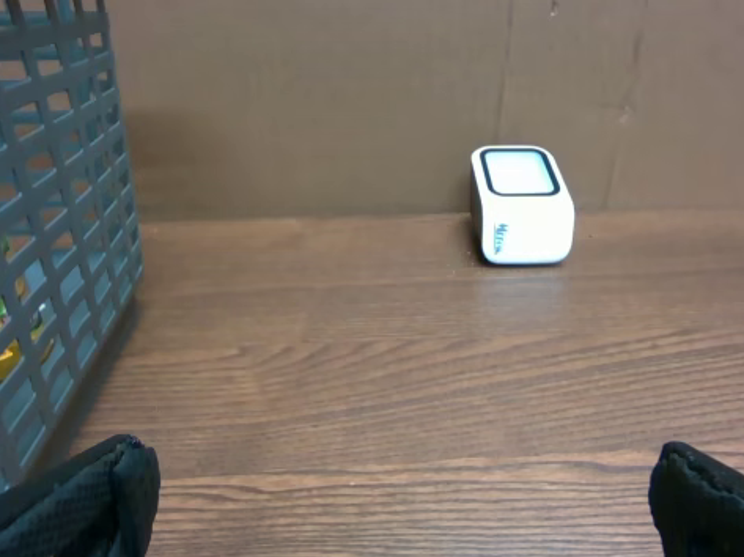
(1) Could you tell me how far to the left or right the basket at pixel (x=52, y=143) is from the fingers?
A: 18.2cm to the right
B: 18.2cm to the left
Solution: B: 18.2cm to the left
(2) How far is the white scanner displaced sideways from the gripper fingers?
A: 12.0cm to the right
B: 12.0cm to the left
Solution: A: 12.0cm to the right
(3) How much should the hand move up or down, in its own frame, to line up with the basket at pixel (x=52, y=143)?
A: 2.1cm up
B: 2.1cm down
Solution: A: 2.1cm up
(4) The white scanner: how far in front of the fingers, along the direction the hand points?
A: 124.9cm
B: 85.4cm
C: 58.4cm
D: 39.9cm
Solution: D: 39.9cm
